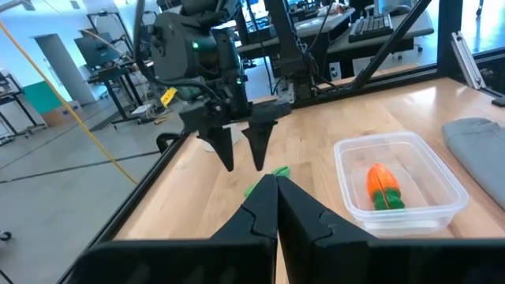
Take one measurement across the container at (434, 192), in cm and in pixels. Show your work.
Physical size ~ 12.3 cm
Edge pixels: (342, 192), (453, 176)
Size in the image = sqrt((453 - 342)**2 + (192 - 176)**2) = 112 px
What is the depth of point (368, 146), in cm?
40.0
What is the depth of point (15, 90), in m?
5.186
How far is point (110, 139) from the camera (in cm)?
415.4
